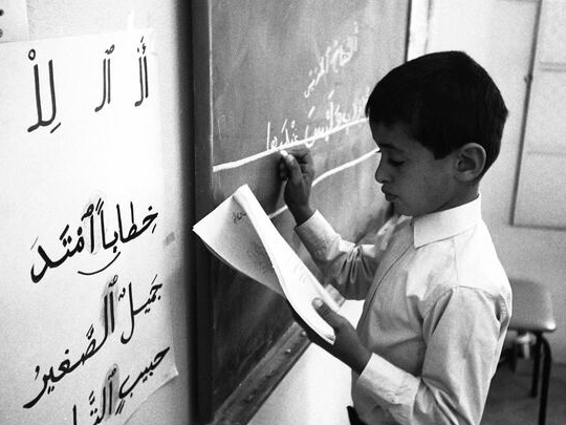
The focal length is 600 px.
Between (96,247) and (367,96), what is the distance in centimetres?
95

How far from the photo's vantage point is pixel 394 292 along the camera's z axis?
95 cm

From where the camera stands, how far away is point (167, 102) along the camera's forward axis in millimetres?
733

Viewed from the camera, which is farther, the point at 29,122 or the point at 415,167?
the point at 415,167

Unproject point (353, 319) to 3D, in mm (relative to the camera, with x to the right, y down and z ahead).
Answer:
(210, 317, 1759)

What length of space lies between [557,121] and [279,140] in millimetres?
1673

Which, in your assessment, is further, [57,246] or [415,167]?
[415,167]

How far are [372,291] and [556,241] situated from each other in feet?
5.63

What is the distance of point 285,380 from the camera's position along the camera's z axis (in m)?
1.30

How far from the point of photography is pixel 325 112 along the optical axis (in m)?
1.19

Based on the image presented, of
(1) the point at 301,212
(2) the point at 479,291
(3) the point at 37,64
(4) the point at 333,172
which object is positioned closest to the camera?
(3) the point at 37,64

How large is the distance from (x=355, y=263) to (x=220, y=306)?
36cm

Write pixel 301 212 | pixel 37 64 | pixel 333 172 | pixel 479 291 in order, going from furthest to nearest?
pixel 333 172
pixel 301 212
pixel 479 291
pixel 37 64

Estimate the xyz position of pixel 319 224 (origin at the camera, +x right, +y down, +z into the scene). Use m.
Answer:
(0.07, 0.02, 1.10)

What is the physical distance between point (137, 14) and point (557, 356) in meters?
2.50

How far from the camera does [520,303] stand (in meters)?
2.07

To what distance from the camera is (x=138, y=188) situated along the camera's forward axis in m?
0.70

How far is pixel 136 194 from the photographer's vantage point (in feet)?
2.28

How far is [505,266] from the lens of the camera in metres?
2.52

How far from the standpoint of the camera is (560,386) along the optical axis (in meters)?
2.47

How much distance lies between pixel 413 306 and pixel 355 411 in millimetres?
311

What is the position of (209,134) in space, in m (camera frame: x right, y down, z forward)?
(-0.09, -0.10, 0.77)

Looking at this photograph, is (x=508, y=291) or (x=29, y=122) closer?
(x=29, y=122)
